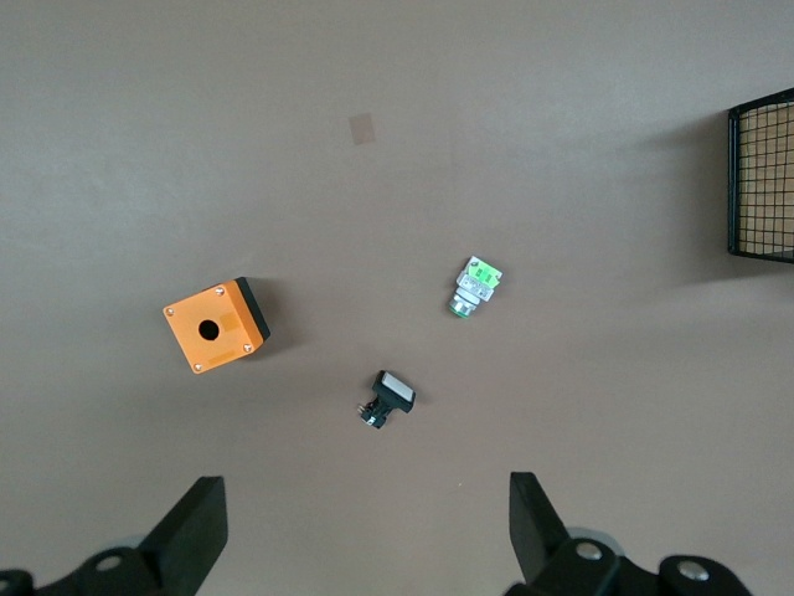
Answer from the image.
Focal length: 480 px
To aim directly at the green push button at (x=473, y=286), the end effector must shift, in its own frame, up.
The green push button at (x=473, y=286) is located 14.7 in from the end effector's fingertips.
